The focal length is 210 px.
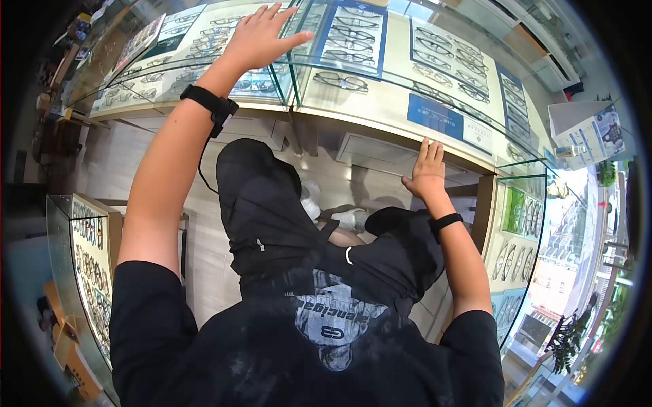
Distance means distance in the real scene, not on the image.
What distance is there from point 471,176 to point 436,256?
0.413 metres

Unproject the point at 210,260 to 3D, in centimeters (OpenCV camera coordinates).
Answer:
(-73.4, 33.0, 117.7)

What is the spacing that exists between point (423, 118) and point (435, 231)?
302 mm

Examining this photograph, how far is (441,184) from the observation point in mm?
420

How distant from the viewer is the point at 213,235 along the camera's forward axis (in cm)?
118.2

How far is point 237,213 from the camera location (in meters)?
0.474

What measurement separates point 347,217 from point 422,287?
18.74 inches

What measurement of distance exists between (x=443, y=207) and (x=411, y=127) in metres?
0.227

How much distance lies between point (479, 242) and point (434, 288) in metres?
0.316

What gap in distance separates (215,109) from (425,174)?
44.5cm

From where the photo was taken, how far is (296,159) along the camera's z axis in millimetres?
1181

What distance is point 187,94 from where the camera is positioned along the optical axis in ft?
0.634

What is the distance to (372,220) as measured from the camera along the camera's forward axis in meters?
0.820

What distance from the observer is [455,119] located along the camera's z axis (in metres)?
0.479

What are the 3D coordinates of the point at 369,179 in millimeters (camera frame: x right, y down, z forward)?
(251, -165, 1137)

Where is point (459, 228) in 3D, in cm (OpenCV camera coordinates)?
(27.7, 4.1, 36.4)

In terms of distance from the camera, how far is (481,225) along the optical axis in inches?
20.90

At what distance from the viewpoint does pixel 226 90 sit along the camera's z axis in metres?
0.229
